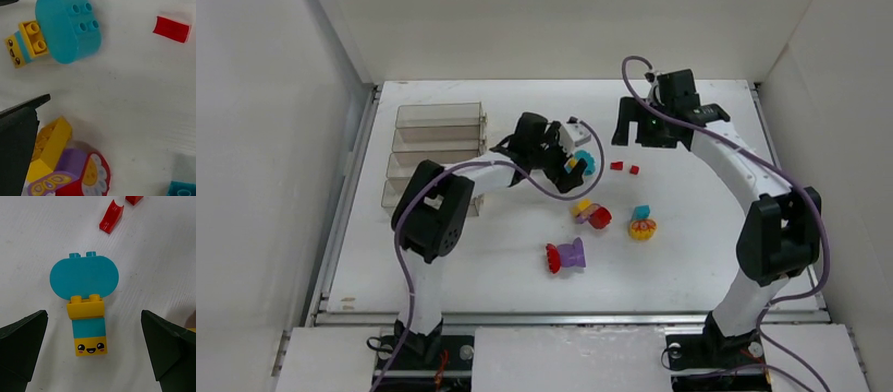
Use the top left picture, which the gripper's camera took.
Measured from the camera, the red bricks at (171, 28) is 261 millimeters away.
Between the spot at (39, 22) and the spot at (57, 144), the one closer to the camera is the spot at (39, 22).
From the viewpoint of this photo, the spot at (110, 5) is 290 millimeters away.
The actual distance between the spot at (84, 72) and the spot at (40, 162) is close to 97 millimeters.
The range from the camera to the spot at (78, 1) is 260 millimeters.
